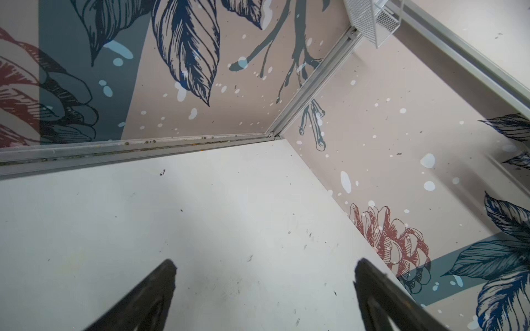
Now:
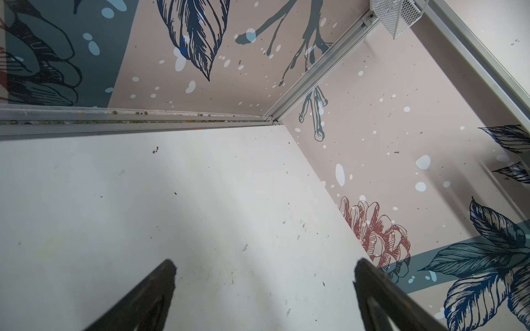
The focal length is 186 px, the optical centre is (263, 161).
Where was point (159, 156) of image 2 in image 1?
[166, 178]
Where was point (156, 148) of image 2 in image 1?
[162, 171]
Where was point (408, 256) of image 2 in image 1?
[428, 260]
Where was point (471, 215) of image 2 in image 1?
[488, 211]
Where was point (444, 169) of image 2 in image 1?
[451, 166]
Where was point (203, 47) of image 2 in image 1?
[200, 78]
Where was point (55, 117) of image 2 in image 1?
[77, 152]
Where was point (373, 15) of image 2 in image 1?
[356, 29]
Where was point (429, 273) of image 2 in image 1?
[454, 278]
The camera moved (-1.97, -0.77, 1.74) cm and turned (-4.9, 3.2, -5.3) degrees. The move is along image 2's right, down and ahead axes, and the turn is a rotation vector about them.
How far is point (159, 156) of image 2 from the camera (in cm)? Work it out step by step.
Match in image 1: (166, 178)
Lens distortion: small
With the camera's turn undone = (166, 178) rotated by (4.9, -3.2, 5.3) degrees = (152, 153)
Parallax in x = 152 - 159 = -7 px, too small to triangulate
Estimated depth ~ 23.6 cm
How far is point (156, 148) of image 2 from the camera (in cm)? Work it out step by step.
Match in image 1: (162, 171)
Lens distortion: small
With the camera's turn undone = (162, 171) rotated by (4.9, -3.2, 5.3) degrees = (148, 145)
Parallax in x = 148 - 156 = -8 px, too small to triangulate
Estimated depth ~ 23.8 cm
